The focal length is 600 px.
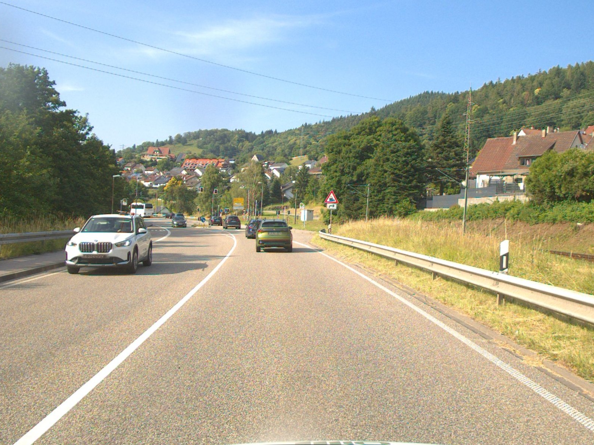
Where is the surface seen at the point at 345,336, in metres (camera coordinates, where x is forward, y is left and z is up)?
(8.02, -0.65, -1.45)

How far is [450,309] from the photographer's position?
10.2m

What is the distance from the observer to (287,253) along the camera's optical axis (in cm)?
2693

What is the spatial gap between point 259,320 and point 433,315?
281 centimetres

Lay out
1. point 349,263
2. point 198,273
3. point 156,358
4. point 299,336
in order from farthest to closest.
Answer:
point 349,263 → point 198,273 → point 299,336 → point 156,358

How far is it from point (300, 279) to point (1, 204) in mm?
19755

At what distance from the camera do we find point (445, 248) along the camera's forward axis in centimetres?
1852

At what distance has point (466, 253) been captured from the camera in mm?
17087

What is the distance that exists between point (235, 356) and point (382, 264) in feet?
37.8

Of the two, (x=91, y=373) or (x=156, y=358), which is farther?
(x=156, y=358)

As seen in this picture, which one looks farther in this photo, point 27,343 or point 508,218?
point 508,218

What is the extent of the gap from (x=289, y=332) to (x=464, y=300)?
350 centimetres

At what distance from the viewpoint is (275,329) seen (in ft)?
27.8

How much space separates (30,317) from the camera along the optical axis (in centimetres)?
934

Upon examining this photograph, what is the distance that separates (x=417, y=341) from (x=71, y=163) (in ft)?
167

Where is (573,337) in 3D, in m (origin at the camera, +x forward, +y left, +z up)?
(6.88, -3.21, -1.27)

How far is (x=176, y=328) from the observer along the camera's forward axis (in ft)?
27.7

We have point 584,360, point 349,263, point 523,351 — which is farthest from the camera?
point 349,263

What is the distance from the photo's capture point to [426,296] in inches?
461

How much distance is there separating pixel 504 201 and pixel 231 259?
50645 millimetres

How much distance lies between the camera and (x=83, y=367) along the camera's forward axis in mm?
6277

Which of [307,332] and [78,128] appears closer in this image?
[307,332]

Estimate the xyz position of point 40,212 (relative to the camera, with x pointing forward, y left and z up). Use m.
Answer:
(31.58, 13.38, 0.50)
